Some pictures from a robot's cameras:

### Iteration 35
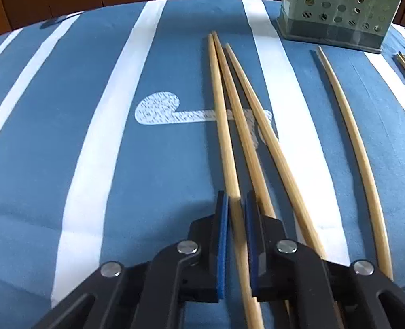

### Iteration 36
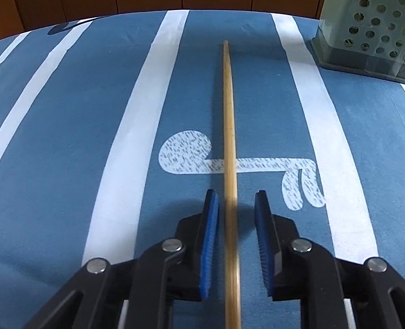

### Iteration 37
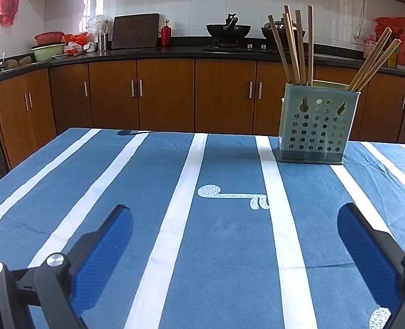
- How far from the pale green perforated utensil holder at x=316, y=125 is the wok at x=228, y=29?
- 1307 mm
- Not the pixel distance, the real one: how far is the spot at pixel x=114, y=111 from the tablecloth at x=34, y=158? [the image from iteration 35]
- 72 mm
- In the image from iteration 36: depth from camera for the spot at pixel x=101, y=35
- 243 mm
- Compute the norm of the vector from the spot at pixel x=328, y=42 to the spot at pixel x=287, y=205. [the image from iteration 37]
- 1996 mm
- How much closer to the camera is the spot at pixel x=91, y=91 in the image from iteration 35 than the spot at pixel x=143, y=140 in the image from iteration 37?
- 327 mm
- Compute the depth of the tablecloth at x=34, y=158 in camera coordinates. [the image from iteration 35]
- 153 mm
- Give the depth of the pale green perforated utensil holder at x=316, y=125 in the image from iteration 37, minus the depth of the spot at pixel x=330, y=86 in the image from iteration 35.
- 209 mm
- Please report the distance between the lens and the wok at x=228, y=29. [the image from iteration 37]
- 1425 mm
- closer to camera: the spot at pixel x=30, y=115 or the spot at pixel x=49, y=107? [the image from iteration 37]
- the spot at pixel x=30, y=115
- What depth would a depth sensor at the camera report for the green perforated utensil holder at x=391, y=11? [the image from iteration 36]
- 135 mm
